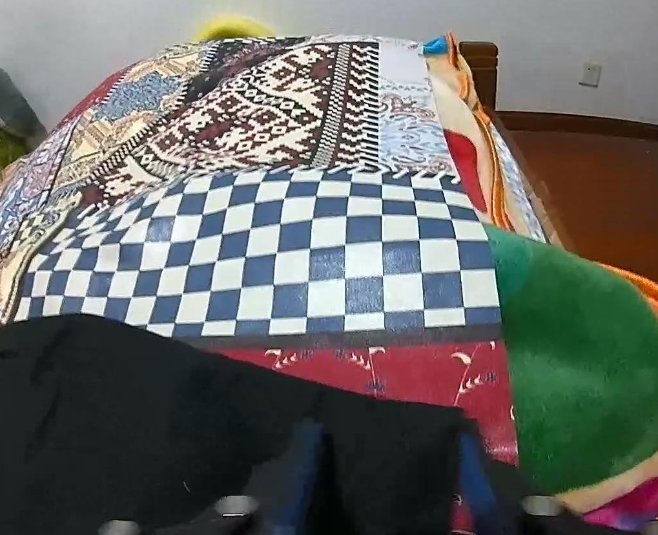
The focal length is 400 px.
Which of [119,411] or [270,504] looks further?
[119,411]

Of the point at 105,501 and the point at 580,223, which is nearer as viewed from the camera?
the point at 105,501

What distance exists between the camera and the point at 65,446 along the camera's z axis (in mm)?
118

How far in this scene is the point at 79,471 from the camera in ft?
0.368

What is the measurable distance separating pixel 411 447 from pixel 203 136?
12.92 inches

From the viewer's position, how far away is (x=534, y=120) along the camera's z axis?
1363 millimetres

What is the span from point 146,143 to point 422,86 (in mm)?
284

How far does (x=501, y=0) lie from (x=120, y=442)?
153.1 centimetres

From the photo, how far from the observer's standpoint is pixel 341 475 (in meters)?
0.101

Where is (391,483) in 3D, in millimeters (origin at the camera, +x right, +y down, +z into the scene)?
(16, 59, 98)

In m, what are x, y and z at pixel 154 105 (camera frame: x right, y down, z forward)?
(-0.250, -0.234, 0.495)

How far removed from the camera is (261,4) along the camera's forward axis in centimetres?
113.8

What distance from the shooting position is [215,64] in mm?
543

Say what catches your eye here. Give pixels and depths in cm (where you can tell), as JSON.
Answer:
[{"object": "green blanket", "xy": [584, 371]}, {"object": "wooden floor", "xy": [655, 203], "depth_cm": 97.8}]

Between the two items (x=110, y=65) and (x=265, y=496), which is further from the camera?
(x=110, y=65)

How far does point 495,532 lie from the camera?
60mm

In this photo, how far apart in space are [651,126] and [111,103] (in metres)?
1.932

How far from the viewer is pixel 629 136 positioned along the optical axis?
126.8 centimetres
